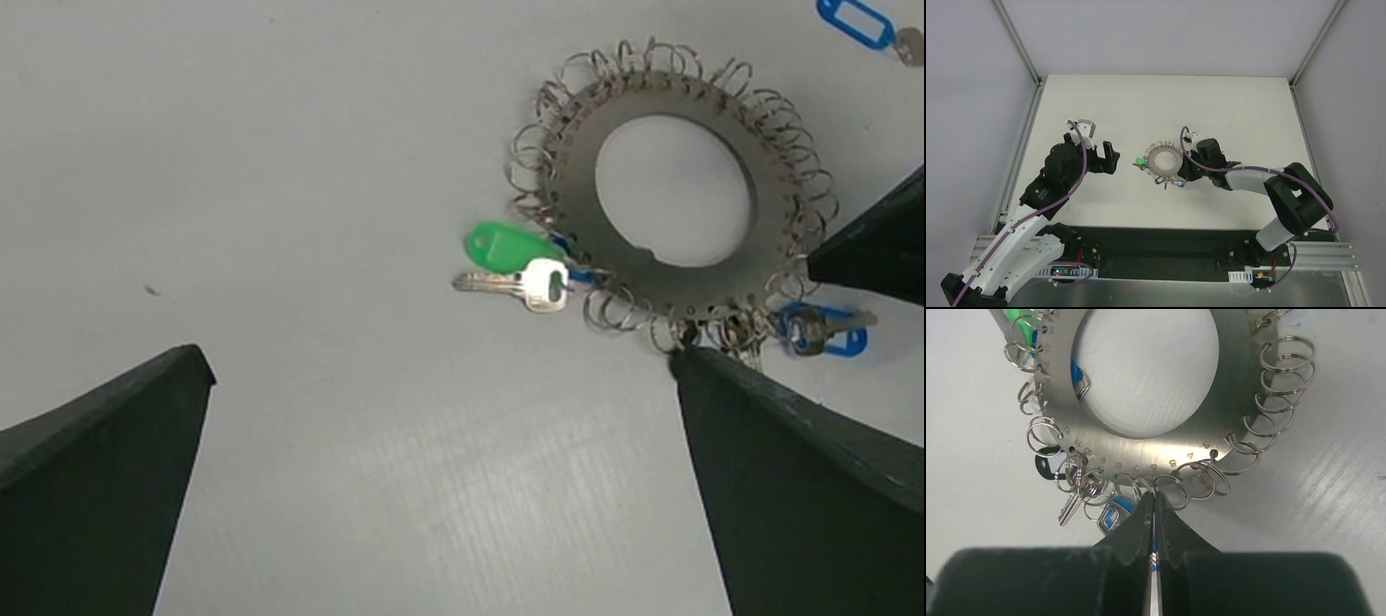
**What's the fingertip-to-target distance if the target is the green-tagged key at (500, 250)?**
0.225 m

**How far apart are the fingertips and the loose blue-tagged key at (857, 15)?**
0.425 m

